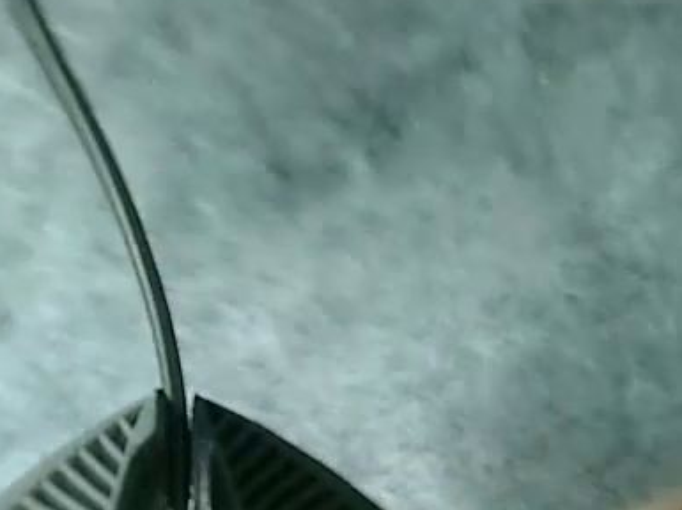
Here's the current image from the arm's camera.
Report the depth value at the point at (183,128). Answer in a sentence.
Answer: The camera is 149 millimetres from the point at (183,128).
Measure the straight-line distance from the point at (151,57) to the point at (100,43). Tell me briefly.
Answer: Somewhere around 9 millimetres.
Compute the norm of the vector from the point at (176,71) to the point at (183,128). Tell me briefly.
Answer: Straight line: 11 millimetres.
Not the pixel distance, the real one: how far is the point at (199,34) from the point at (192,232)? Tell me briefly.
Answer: ~39 millimetres
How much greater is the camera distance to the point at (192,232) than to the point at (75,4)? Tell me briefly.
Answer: Estimated 21 millimetres.
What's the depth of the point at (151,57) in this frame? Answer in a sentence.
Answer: It's about 143 millimetres away.
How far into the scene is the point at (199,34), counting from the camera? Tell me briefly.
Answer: About 143 millimetres from the camera.
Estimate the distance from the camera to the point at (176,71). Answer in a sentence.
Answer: I'd estimate 145 millimetres.
